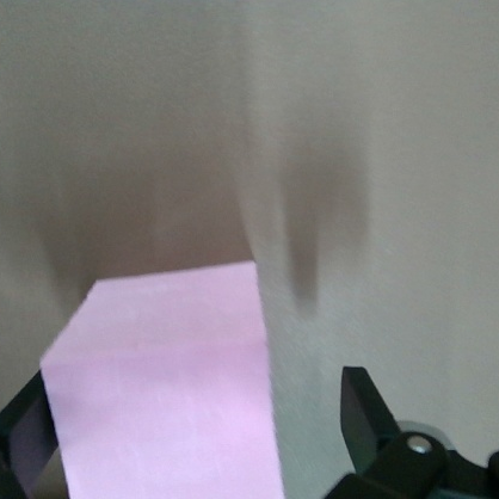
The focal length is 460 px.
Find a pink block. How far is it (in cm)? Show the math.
Position in the image: (156, 376)
Edge pixels: (50, 404), (267, 380)
Size in the image = √((267 - 50)² + (404 - 380)²) = 218 px
Physical size ≈ 5.9 cm
Depth = focal length · physical size / size in the image = 460 · 5.9 / 218 = 12.4 cm
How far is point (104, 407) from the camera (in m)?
0.123
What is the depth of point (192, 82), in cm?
16.4
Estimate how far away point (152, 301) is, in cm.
15.3
